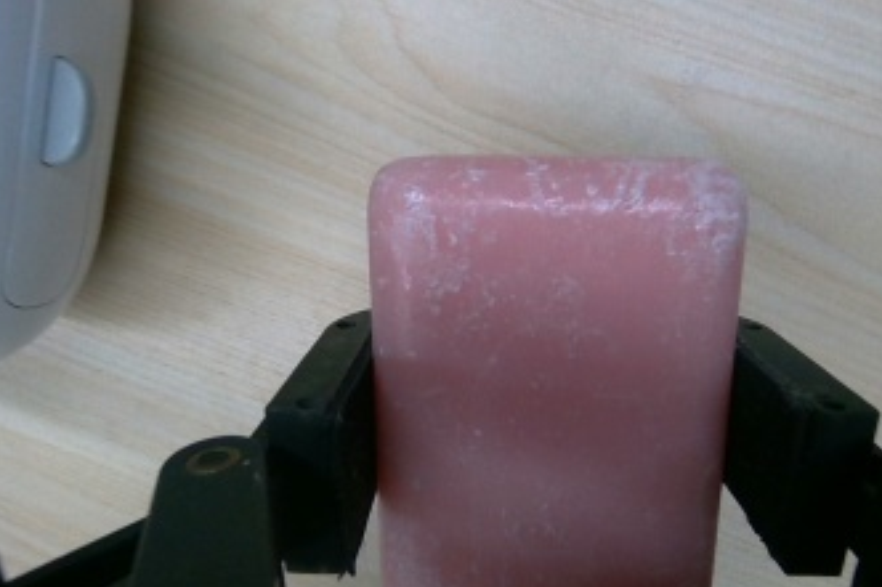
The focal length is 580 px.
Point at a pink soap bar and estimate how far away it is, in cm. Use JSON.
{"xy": [553, 264], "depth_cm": 7.4}
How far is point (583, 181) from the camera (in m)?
0.073
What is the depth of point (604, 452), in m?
0.080
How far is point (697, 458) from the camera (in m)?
0.080
